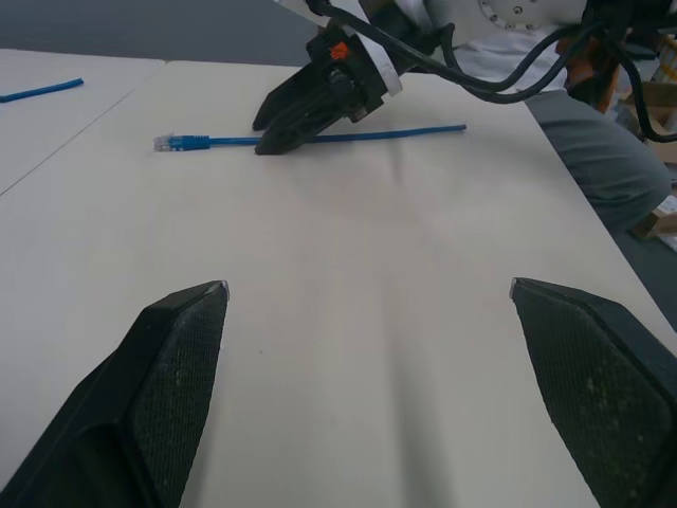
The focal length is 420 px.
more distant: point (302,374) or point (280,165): point (280,165)
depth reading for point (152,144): 354 millimeters
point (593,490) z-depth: 71 millimeters
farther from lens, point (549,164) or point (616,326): point (549,164)
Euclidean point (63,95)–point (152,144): 156 millimeters
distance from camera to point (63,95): 422 millimeters
